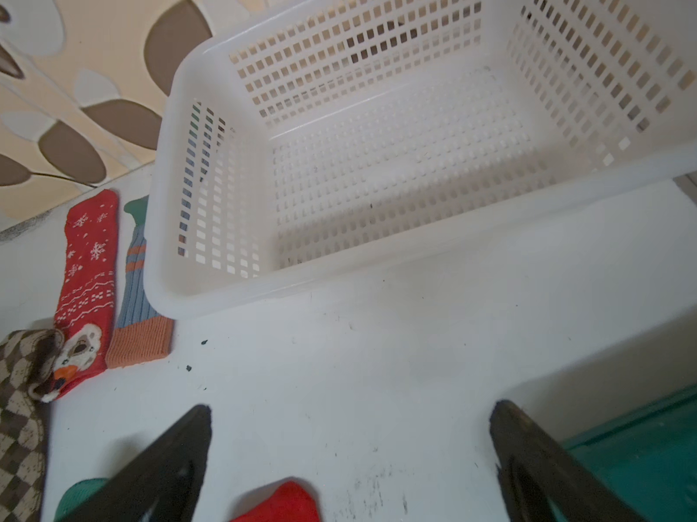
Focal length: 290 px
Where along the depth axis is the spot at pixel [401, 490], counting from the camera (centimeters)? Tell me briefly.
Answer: Depth: 19.9 cm.
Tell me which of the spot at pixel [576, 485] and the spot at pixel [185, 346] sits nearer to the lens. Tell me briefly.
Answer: the spot at pixel [576, 485]
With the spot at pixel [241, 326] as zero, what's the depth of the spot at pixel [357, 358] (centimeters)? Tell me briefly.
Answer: Around -3.8 cm, I think.
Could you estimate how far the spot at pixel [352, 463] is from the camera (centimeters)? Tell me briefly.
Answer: That's 21.2 cm.
